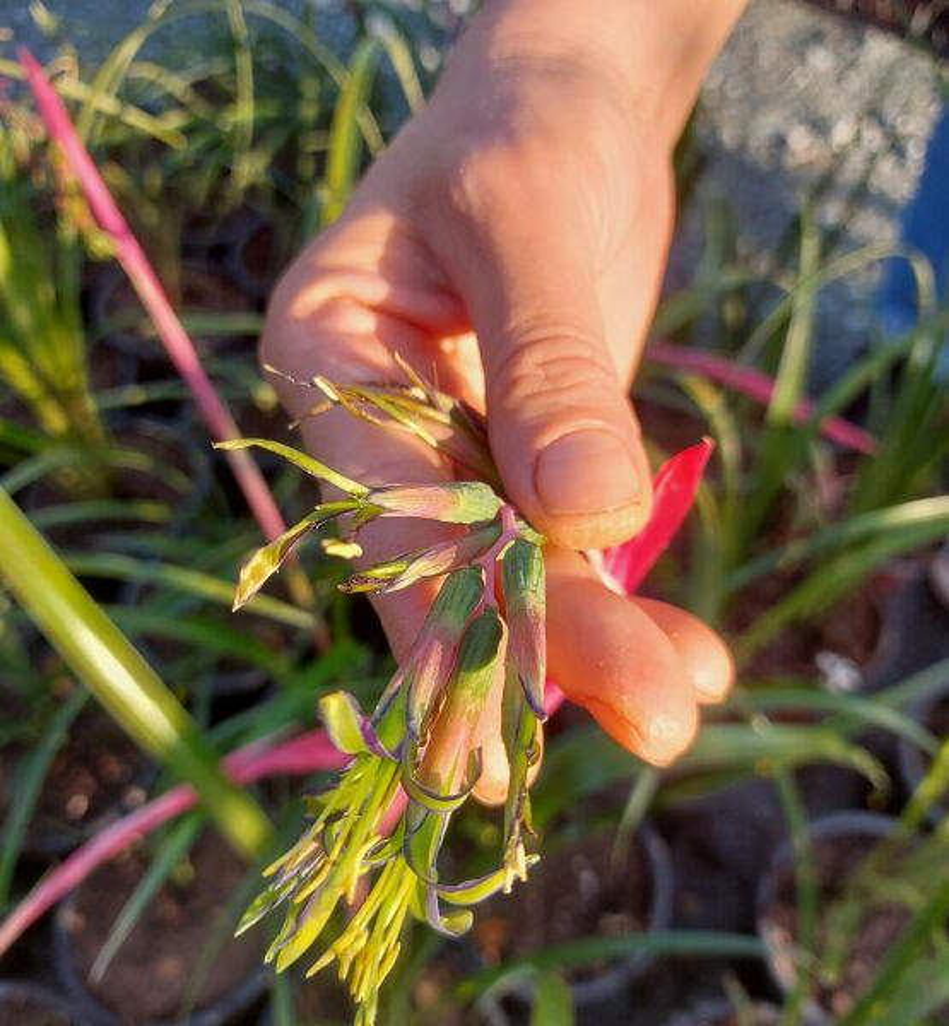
What's the distance from my viewpoint to the pink leaf at <151, 294> (meters)? A rough figure will do. Number only. -> 0.30
